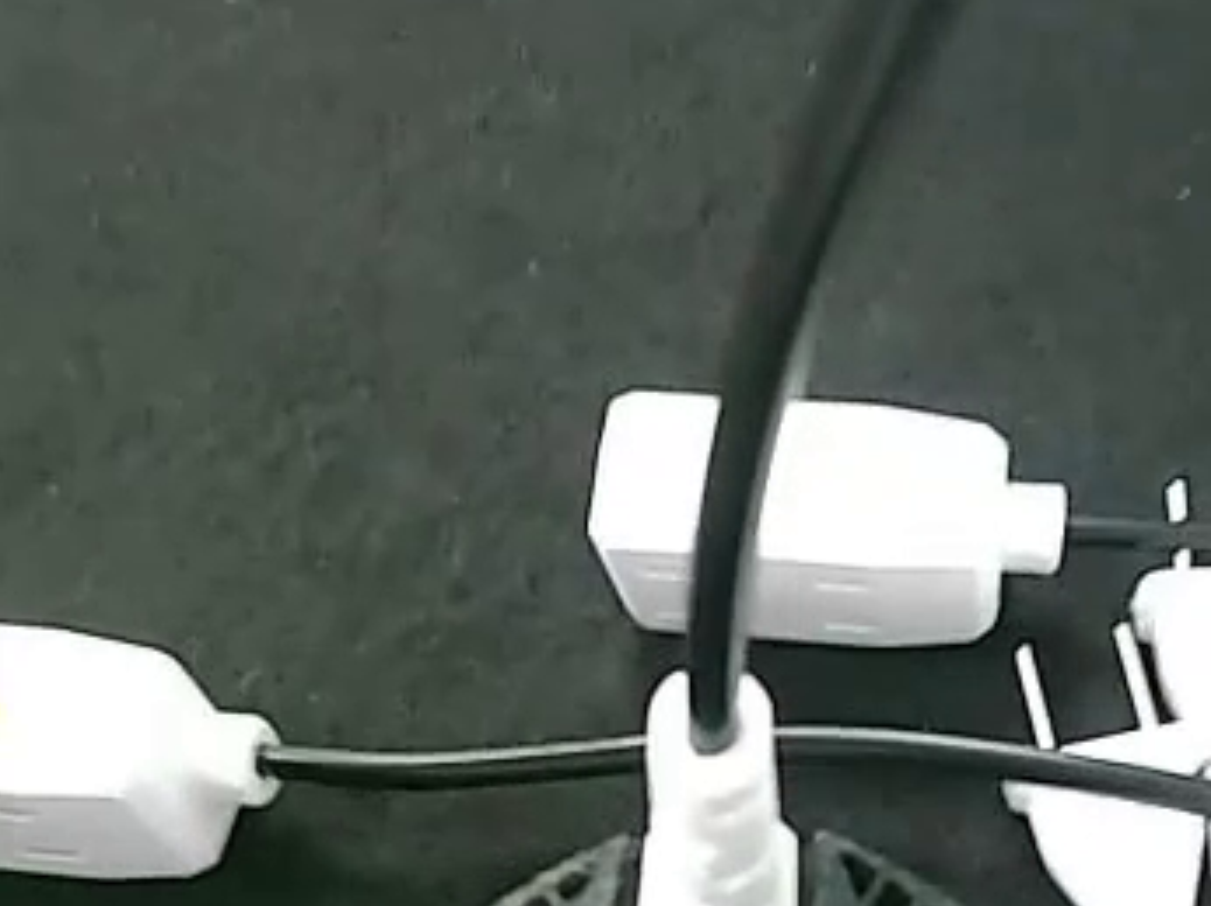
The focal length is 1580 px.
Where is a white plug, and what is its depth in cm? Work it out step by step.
Location: (110, 771)
Endpoints: (10, 868), (30, 627)
Size in the image = sqrt((30 - 10)^2 + (868 - 627)^2) = 242 px
Real size ≈ 2.9 cm
Depth = focal length * real size / size in the image = 1580 * 2.9 / 242 = 18.9 cm
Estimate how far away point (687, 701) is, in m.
0.117
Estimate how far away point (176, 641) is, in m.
0.218
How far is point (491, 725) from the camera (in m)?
0.207
